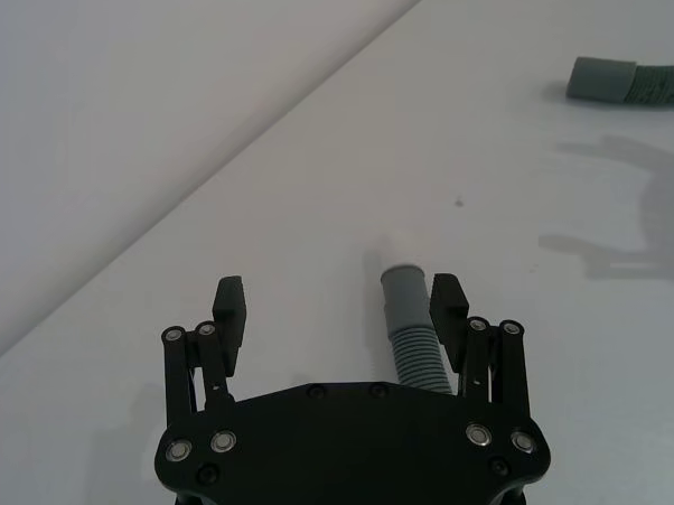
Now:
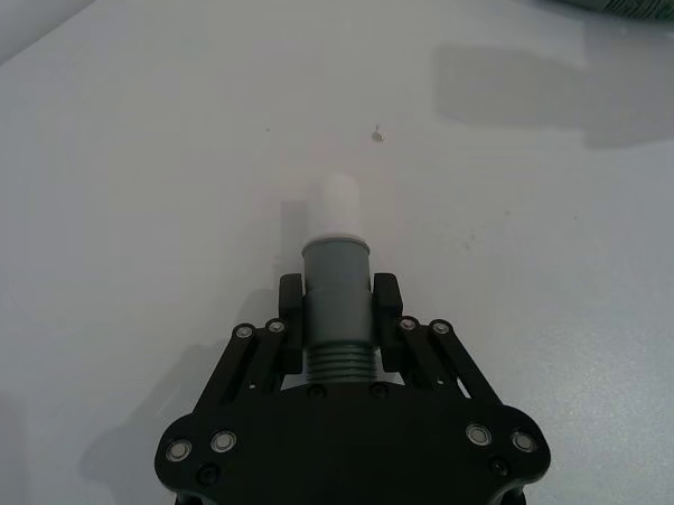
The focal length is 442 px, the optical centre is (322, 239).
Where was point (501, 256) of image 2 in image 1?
[555, 280]
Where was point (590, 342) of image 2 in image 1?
[632, 337]
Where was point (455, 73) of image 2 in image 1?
[510, 157]
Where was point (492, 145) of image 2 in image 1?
[542, 204]
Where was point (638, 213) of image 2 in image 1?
[669, 245]
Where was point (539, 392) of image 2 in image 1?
[592, 370]
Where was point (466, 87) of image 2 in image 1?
[519, 167]
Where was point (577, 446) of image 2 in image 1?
[626, 407]
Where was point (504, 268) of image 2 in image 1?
[558, 287]
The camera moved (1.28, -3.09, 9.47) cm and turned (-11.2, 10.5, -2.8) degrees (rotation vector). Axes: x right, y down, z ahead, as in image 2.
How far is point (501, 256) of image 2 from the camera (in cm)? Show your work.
Same point in image 1: (555, 280)
Lens distortion: small
With the camera's turn undone = (555, 280) rotated by (11.2, -10.5, 2.8) degrees = (459, 202)
Disparity in y = 202 - 256 = -54 px
Pixels from centre = 202 - 239 = -37 px
Depth = (focal length * move down - pixels from centre * move ahead) / disparity = (442 * (-3.09) - (-37) * 9.47) / (-54) = (-1365.78 - (-350.39)) / (-54) = -1015.39 / (-54) = 18.8 cm
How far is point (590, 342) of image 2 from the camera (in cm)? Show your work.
Same point in image 1: (632, 337)
Lens distortion: small
With the camera's turn undone = (632, 337) rotated by (11.2, -10.5, 2.8) degrees = (516, 255)
Disparity in y = 255 - 342 = -87 px
Pixels from centre = 255 - 239 = 16 px
Depth = (focal length * move down - pixels from centre * move ahead) / disparity = (442 * (-3.09) - 16 * 9.47) / (-87) = (-1365.78 - 151.52) / (-87) = -1517.3 / (-87) = 17.4 cm
